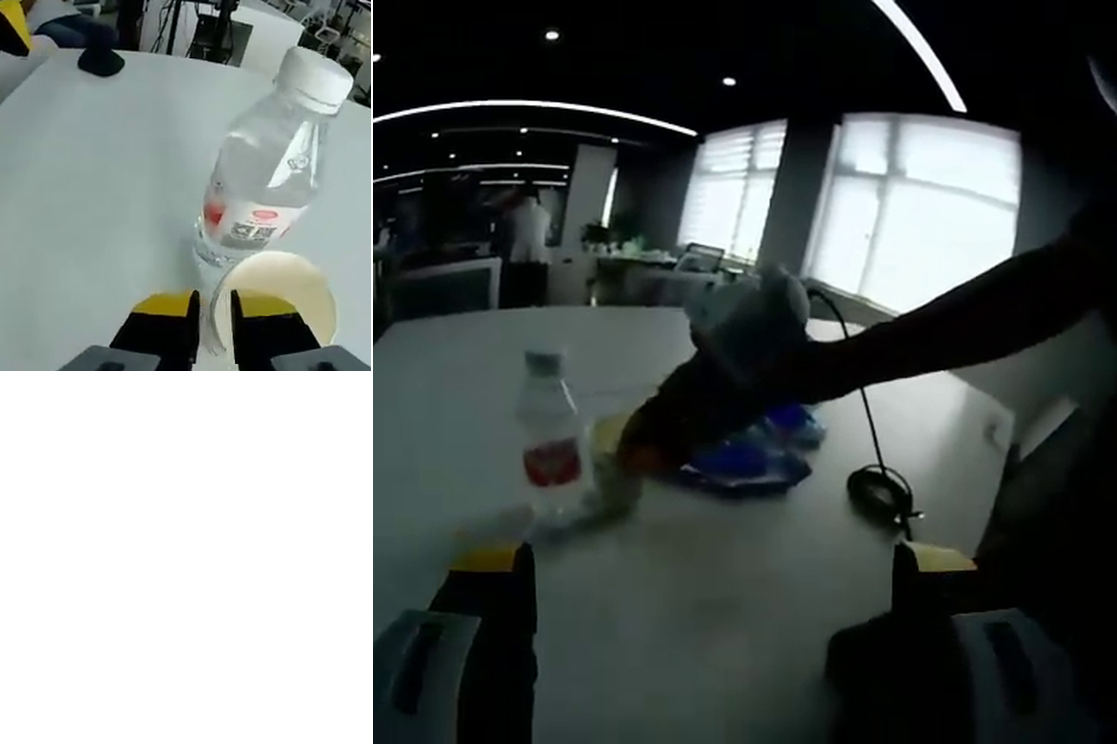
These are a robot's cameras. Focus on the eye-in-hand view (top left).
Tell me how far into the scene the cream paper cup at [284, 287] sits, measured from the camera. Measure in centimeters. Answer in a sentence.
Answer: The depth of the cream paper cup at [284, 287] is 12.9 cm.
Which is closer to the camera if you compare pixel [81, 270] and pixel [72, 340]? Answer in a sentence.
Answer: Between pixel [81, 270] and pixel [72, 340], the one that comes first in depth is pixel [72, 340].
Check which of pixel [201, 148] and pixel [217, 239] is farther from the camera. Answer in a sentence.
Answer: Between pixel [201, 148] and pixel [217, 239], the more distant from the lens is pixel [201, 148].
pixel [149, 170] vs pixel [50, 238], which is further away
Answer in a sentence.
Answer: Of pixel [149, 170] and pixel [50, 238], the one sitting further away is pixel [149, 170].
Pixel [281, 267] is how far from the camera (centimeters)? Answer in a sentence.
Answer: Seen from the camera, pixel [281, 267] lies at a depth of 13.5 cm.
